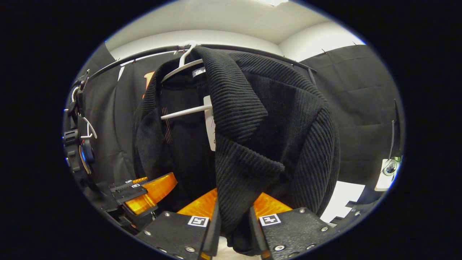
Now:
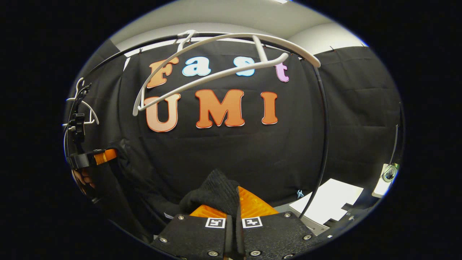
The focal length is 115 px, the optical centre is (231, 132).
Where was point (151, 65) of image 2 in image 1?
[145, 76]
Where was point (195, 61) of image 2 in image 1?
hidden
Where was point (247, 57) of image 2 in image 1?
hidden
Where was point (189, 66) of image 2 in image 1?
hidden
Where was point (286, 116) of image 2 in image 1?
hidden
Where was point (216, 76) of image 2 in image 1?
moved
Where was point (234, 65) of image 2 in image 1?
hidden
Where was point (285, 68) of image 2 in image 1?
hidden
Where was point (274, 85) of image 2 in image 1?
hidden
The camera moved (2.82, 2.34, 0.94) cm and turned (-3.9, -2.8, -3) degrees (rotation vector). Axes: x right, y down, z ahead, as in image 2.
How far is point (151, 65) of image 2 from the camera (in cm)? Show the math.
Match in image 1: (145, 76)
Lens distortion: too large to triangulate
Depth ≈ 69.5 cm
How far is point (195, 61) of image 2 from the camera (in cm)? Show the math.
Match in image 1: hidden, so can't triangulate
Depth ≈ 82.4 cm
